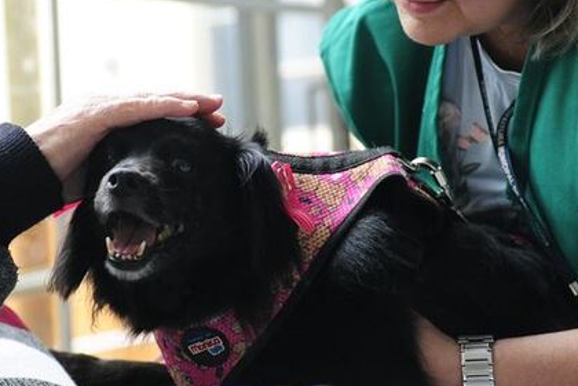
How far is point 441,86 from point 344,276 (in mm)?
276

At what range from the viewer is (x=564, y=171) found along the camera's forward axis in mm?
1229

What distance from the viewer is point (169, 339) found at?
1.36 m

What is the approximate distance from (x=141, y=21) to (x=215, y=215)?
151cm

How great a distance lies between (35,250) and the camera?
247 centimetres

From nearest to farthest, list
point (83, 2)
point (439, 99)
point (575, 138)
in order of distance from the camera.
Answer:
1. point (575, 138)
2. point (439, 99)
3. point (83, 2)

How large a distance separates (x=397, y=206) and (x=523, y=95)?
0.16m

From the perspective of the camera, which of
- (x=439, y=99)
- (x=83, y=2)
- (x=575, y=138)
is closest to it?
(x=575, y=138)

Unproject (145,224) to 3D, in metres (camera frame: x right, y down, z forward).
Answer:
(-0.14, 0.03, 1.27)

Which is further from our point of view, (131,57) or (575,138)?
(131,57)

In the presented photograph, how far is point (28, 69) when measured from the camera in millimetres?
2565

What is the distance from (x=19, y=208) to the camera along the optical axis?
1.14 meters

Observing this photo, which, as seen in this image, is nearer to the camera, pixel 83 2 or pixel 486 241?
pixel 486 241

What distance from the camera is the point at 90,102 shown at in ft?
4.03

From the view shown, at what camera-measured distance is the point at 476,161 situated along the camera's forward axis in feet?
4.79

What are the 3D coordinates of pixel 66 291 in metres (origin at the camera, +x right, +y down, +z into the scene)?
(-0.24, 0.11, 1.43)

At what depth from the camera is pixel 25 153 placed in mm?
1152

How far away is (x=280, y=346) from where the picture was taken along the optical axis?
131cm

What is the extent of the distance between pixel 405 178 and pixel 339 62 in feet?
0.92

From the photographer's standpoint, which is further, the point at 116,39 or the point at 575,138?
the point at 116,39

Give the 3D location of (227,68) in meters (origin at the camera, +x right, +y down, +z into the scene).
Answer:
(-0.14, -0.28, 2.97)

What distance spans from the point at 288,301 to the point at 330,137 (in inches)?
70.2

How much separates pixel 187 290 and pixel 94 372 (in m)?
0.32
